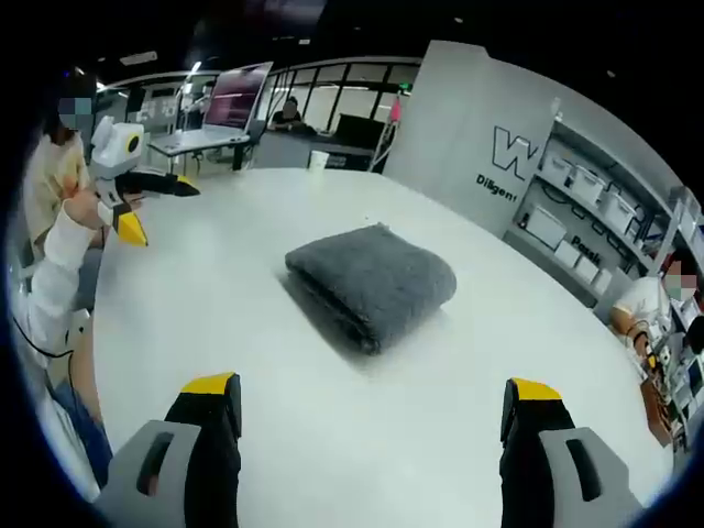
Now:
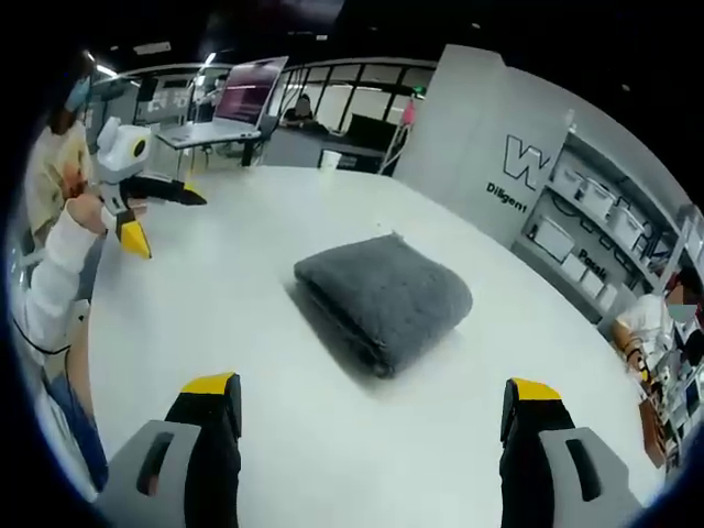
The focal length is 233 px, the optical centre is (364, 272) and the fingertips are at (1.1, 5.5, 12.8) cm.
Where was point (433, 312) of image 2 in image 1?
[416, 291]
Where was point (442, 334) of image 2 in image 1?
[427, 314]
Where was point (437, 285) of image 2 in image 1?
[420, 268]
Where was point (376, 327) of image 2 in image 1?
[360, 304]
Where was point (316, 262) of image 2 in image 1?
[306, 253]
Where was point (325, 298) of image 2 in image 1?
[315, 284]
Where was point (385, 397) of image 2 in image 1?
[375, 373]
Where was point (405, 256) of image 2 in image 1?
[389, 244]
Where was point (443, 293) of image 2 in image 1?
[426, 273]
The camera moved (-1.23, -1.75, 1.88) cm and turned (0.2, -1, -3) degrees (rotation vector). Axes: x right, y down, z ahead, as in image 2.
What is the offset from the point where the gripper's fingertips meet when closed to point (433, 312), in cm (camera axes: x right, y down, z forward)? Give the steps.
Match in image 1: (416, 291)
Lens distortion: too large to triangulate
Estimated depth ≈ 24.6 cm
Right of the camera ≈ 7.7 cm
Down from the camera ≈ 4.4 cm
From the fingertips = (right, down, depth) - fingertips = (7.7, 4.4, 24.6) - (1.1, 5.5, 12.8) = (6.6, -1.1, 11.8) cm
Would closing now pinch that exact spot? no
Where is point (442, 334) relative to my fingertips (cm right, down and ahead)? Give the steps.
Match in image 1: (427, 314)
Lens distortion: too large to triangulate
Estimated depth ≈ 25.0 cm
Right of the camera ≈ 9.0 cm
Down from the camera ≈ 7.1 cm
From the fingertips = (right, down, depth) - fingertips = (9.0, 7.1, 25.0) - (1.1, 5.5, 12.8) = (7.9, 1.6, 12.2) cm
Would closing now pinch that exact spot? no
